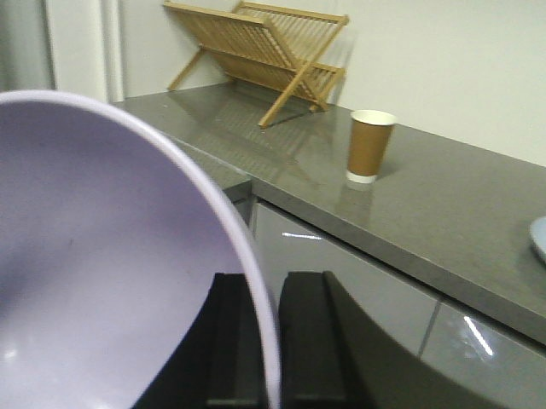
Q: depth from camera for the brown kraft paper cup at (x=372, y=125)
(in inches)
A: Roughly 31.0 inches.
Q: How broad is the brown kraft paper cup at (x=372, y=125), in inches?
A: Approximately 2.7 inches.
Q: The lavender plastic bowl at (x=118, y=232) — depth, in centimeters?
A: 15.4 centimeters, roughly.
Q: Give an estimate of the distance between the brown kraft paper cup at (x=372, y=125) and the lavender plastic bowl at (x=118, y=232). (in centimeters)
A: Estimated: 69.0 centimeters.
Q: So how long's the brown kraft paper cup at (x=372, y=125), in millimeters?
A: 146 millimeters, roughly.
